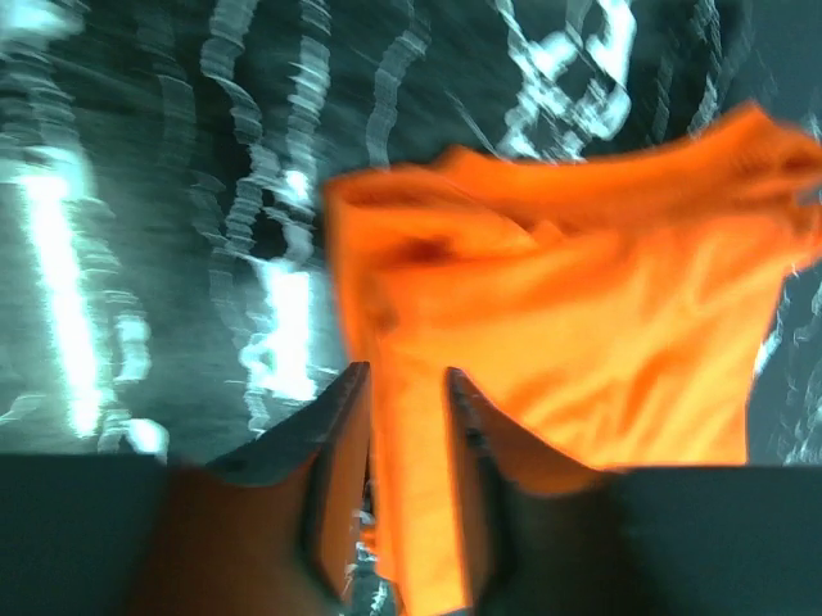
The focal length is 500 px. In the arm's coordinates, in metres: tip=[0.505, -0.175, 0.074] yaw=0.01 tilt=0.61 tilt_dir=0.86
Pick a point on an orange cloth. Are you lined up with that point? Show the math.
Orange cloth: at (600, 291)
Spot straight below the gripper: (372, 337)
Offset right in the image ≈ 0.089 m
Offset up in the image ≈ 0.007 m
Image right, in the arm's axes = (cos(yaw), sin(yaw)) = (cos(0.01), sin(0.01)) = (1.000, 0.010)
Image up, in the arm's axes = (-sin(yaw), cos(yaw)) = (-0.010, 1.000)
Move = offset right × image right + offset up × image up = 0.089 × (1.000, 0.010) + 0.007 × (-0.010, 1.000) = (0.089, 0.008) m
New position = tip + move = (0.505, -0.175) + (0.089, 0.008) = (0.594, -0.167) m
Length of the move = √(0.089² + 0.008²) = 0.089 m
Lined up (within 0.02 m)? 0.089 ≥ 0.02, so no
